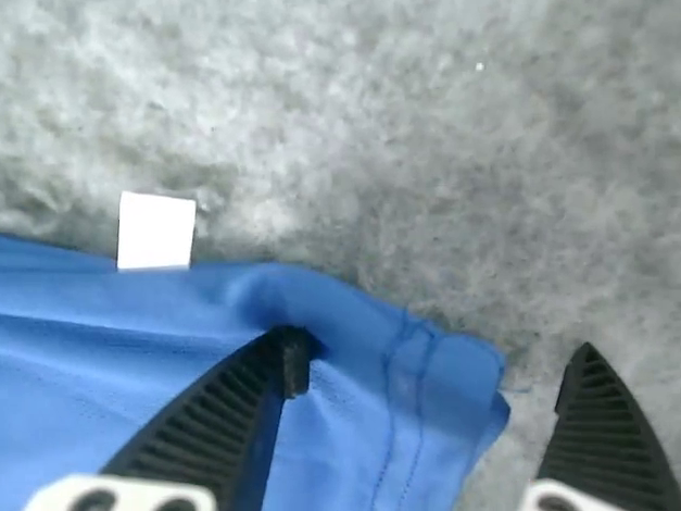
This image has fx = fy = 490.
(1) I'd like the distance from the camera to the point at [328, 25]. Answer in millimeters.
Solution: Maybe 82 mm.
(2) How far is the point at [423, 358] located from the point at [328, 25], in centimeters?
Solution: Around 7.1 cm.
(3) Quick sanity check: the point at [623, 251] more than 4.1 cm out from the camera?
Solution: Yes.
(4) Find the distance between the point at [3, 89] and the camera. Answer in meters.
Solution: 0.092 m or so.
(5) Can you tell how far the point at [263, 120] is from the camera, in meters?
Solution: Roughly 0.092 m from the viewpoint.
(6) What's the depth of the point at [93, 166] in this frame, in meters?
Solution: 0.098 m.
